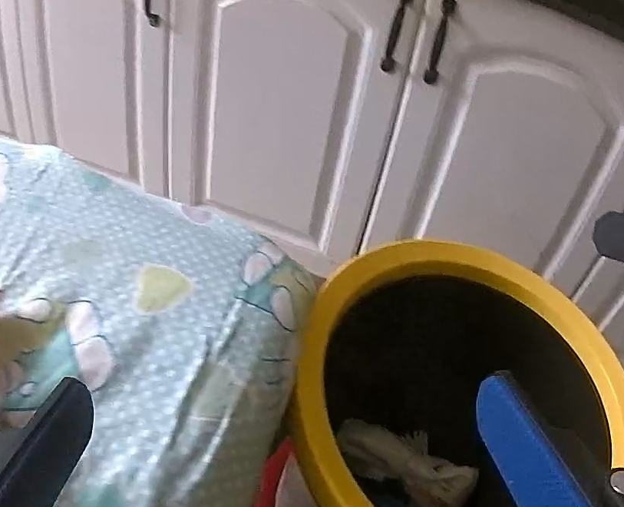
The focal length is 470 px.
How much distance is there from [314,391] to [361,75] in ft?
1.737

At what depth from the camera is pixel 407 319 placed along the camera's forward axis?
1.294 ft

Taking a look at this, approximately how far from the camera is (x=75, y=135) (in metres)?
0.919

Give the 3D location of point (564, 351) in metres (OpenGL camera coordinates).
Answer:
(0.215, -0.082, -0.354)

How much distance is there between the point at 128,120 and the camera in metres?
0.847

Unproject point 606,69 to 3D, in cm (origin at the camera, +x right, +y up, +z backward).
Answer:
(40.5, 24.7, -51.7)

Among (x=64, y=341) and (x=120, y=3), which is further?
(x=120, y=3)

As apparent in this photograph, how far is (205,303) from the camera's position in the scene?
0.778 ft

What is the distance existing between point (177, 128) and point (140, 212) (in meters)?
0.599

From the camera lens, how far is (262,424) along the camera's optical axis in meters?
0.204

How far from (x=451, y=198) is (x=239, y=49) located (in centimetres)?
41.0

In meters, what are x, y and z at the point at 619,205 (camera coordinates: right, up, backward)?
(0.482, 0.074, -0.623)

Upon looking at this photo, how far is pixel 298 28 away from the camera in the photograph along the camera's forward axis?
64.0cm

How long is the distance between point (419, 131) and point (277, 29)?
26.1 cm

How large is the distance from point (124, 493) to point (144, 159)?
838 millimetres

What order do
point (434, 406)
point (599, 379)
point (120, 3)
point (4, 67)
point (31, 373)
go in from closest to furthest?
point (31, 373) < point (599, 379) < point (434, 406) < point (120, 3) < point (4, 67)

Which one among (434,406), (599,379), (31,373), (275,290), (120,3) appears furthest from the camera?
(120,3)

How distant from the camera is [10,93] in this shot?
908mm

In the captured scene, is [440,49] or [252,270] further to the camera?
[440,49]

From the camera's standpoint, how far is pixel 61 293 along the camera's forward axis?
222mm

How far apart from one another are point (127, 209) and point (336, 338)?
16.2 centimetres

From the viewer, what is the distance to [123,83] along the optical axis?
796 millimetres

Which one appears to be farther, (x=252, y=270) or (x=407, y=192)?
(x=407, y=192)
